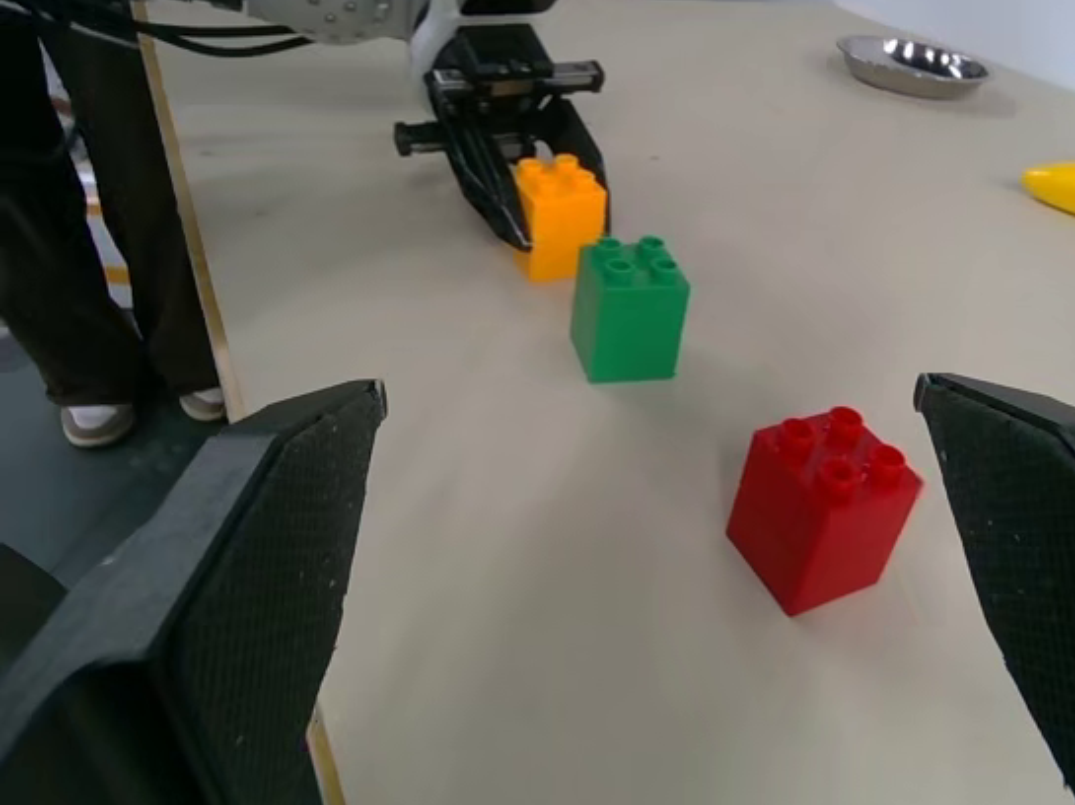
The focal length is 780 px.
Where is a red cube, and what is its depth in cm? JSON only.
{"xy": [823, 498], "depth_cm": 18.4}
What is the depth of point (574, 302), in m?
0.287
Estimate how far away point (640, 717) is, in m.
0.171
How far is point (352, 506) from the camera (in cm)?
9.1
